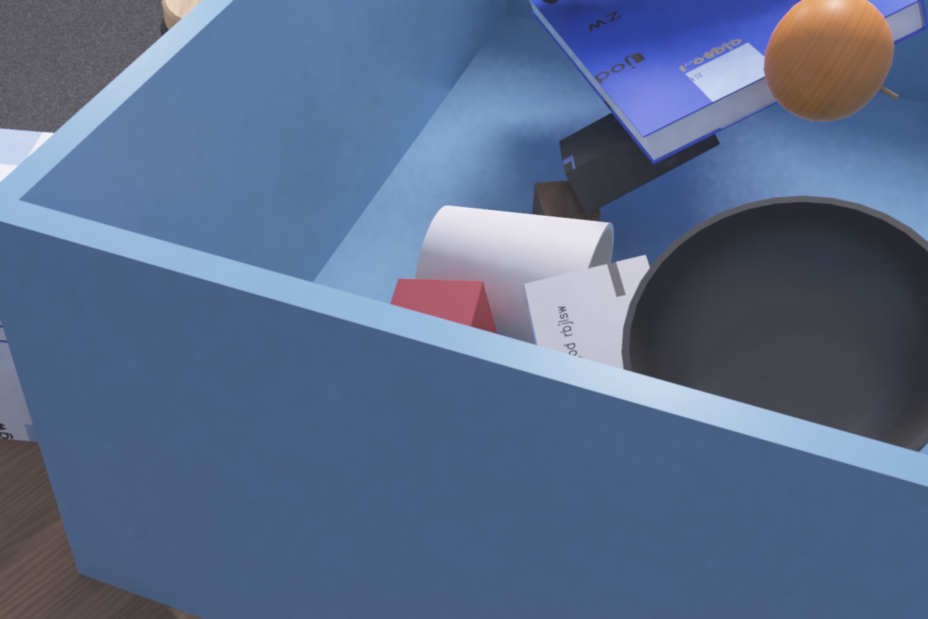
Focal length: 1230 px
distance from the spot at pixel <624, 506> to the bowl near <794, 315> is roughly one hundred thirty-five millimetres
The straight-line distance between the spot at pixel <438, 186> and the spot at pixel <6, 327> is three hundred eighty-eight millimetres.
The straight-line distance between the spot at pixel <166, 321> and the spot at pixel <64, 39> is two thousand five hundred eighteen millimetres.
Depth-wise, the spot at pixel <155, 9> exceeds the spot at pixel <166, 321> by two thousand four hundred twenty-three millimetres.
